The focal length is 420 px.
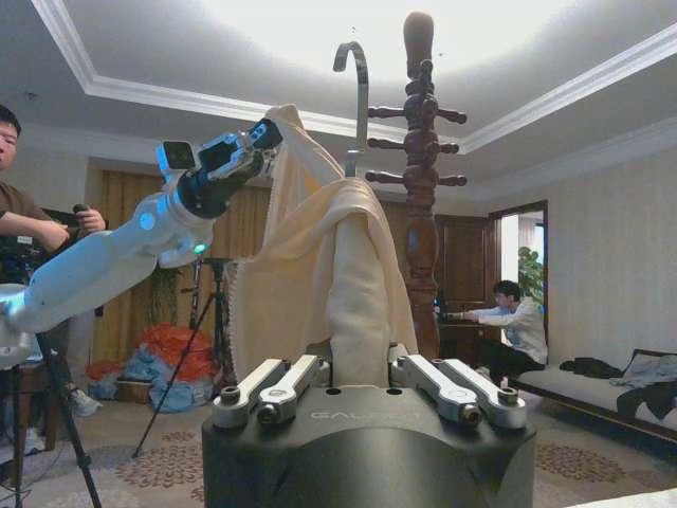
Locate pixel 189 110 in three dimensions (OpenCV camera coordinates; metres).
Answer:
(-1.173, -1.192, 3.373)

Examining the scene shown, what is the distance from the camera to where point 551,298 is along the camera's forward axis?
4391 millimetres

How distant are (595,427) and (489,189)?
308.1 centimetres

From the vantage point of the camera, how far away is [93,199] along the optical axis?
4.157 m

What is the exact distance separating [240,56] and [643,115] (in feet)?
10.330

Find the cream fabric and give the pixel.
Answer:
[328, 275]

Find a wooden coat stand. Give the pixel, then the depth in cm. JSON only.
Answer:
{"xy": [420, 180], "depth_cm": 101.6}

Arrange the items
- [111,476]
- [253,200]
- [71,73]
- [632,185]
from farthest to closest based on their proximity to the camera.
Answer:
[253,200], [632,185], [71,73], [111,476]

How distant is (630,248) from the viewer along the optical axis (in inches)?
142.14

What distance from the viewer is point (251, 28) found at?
2.488m

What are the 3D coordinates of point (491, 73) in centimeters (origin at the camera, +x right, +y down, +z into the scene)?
(113.8, -131.6, 296.1)

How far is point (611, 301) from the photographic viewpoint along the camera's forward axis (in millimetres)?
3745

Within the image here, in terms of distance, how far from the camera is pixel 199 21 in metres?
2.432

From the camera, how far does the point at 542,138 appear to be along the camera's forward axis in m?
3.806

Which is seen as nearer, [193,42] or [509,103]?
[193,42]

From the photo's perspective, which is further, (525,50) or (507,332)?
(507,332)

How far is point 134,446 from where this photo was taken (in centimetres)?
260.2

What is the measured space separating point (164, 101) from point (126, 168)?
4.402ft

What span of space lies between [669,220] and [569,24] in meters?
1.941
